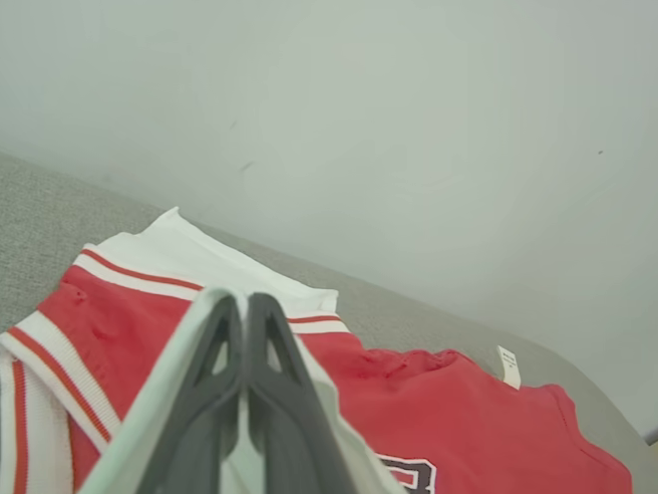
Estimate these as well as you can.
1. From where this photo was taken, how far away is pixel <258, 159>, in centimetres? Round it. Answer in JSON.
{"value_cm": 49}
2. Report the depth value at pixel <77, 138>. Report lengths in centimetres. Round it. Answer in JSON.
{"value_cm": 42}
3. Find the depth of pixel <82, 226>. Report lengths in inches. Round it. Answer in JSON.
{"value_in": 10}
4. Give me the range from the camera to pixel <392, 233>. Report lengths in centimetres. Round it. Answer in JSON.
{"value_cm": 60}
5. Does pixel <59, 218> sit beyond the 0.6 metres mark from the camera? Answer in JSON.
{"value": false}
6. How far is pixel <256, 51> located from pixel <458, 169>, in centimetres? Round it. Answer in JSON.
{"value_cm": 27}
